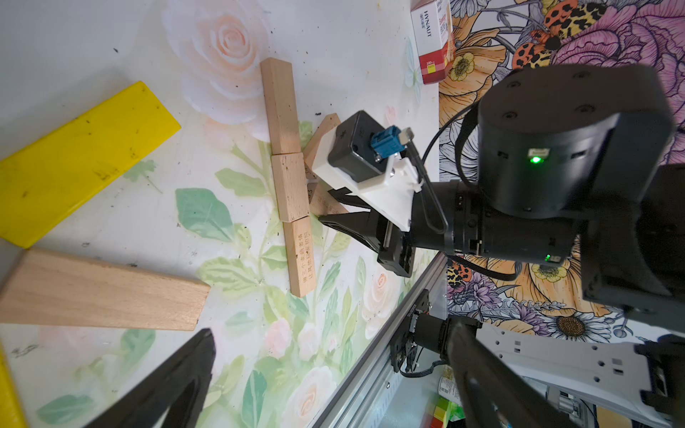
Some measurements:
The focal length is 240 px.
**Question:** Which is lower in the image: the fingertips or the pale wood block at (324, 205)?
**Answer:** The fingertips.

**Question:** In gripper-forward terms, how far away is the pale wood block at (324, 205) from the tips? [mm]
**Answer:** 184 millimeters.

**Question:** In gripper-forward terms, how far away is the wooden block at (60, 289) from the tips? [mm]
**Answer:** 24 millimeters.

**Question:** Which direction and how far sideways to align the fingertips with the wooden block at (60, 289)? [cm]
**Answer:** Left by 13.2 centimeters.

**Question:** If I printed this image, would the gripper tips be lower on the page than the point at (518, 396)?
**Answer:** No.

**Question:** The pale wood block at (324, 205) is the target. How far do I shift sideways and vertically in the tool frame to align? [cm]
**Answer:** Left by 1.1 centimeters, then down by 3.5 centimeters.

